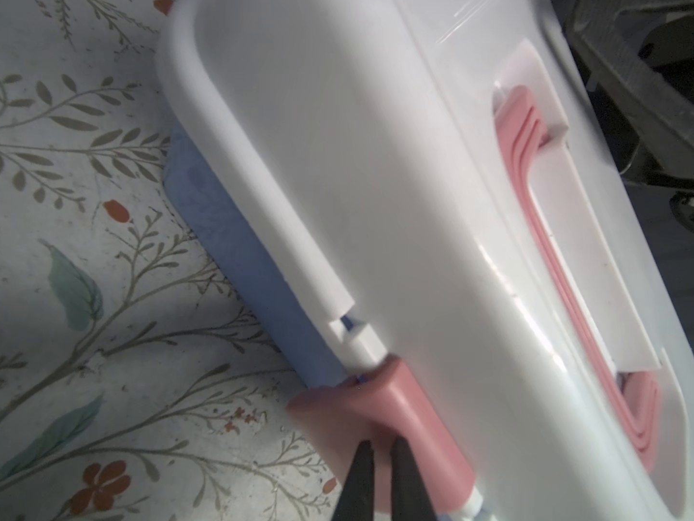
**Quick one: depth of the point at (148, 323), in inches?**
Roughly 5.5 in from the viewpoint.

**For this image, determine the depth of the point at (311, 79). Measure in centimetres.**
7.0 cm, roughly.

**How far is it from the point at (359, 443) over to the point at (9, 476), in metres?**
About 0.110 m apart.

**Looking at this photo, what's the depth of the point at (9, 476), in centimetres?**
About 11.1 cm from the camera.

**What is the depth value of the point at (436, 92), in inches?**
Close to 2.5 in.

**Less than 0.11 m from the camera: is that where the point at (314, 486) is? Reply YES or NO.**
NO.

